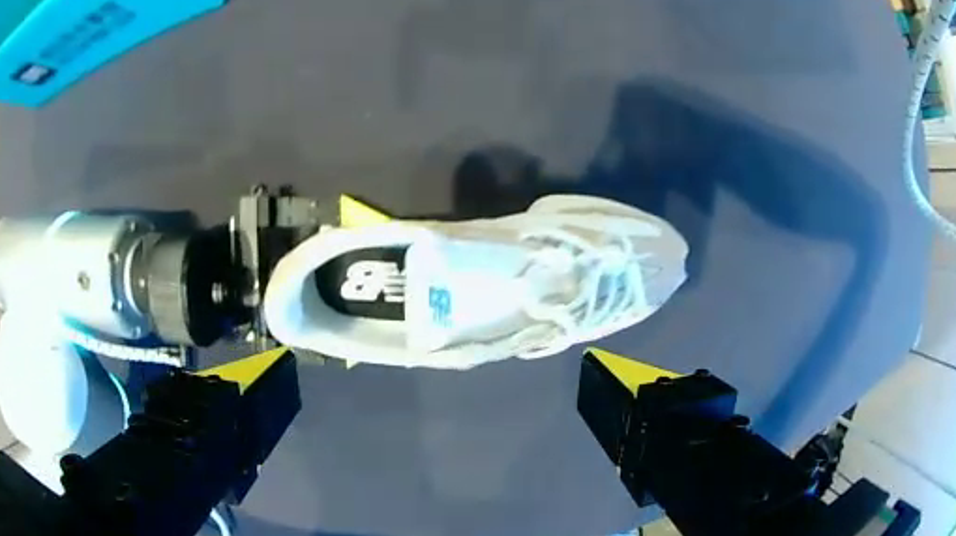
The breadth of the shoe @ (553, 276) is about 3.0 inches.
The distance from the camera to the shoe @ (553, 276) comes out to 8.5 inches.
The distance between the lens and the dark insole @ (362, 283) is 10.5 inches.
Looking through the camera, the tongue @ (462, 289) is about 8.1 inches away.
